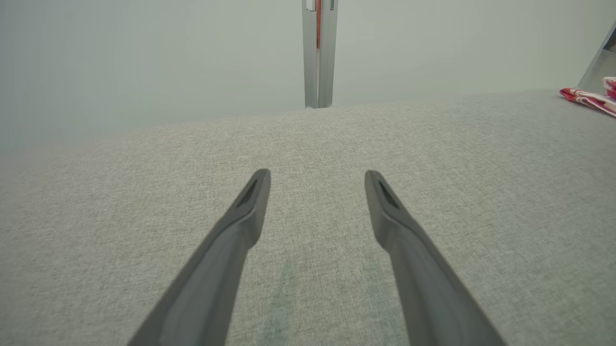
Input: I need to know if pixel [490, 27] is closer than 1400 millimetres to the camera.
Output: yes
Input: I need to know if pixel [121, 321] is closer than 260 millimetres to the camera.
Output: yes
Input: I need to know if pixel [114, 59] is closer than 220 millimetres to the camera.
Output: no
Input: I need to know if pixel [164, 88] is closer than 700 millimetres to the camera.
Output: yes
Input: I need to know if pixel [549, 167] is closer than 100 millimetres to the camera.
Output: no
Input: I need to know if pixel [357, 80] is closer than 1000 millimetres to the camera.
Output: yes
Input: Please give distance of pixel [490, 27] from pixel [357, 80]. Use millimetres. Reply in plain English.
Output: Looks like 381 millimetres.
Input: Checking: how far is pixel [565, 80] from my camera right now? Use millimetres. Reply in plain English.
Output: Somewhere near 766 millimetres.
